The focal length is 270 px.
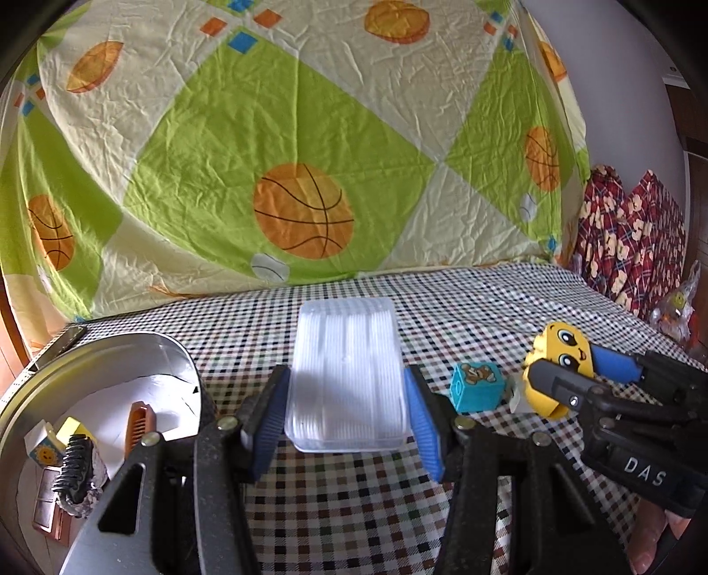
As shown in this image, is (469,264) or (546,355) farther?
(469,264)

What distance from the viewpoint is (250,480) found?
0.06 meters

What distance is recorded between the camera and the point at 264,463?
0.234 feet

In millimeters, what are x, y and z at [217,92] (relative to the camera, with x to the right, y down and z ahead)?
(-192, -312, 277)

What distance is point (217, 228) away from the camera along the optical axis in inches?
14.84

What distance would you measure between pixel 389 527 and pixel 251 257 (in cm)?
40.8

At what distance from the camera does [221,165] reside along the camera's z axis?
1.087 ft

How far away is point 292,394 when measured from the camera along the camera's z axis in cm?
11.3

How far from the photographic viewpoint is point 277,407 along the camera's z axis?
9.5cm

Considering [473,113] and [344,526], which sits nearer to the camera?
[344,526]

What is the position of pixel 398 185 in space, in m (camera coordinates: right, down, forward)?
(0.087, -0.192, 0.412)

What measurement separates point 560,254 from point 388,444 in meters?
0.69

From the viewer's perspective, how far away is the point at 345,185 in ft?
1.29

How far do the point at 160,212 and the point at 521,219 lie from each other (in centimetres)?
70.3

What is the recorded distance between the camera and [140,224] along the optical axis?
34.2 cm

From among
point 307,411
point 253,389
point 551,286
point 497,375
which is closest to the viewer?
point 307,411

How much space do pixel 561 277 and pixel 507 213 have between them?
0.18m
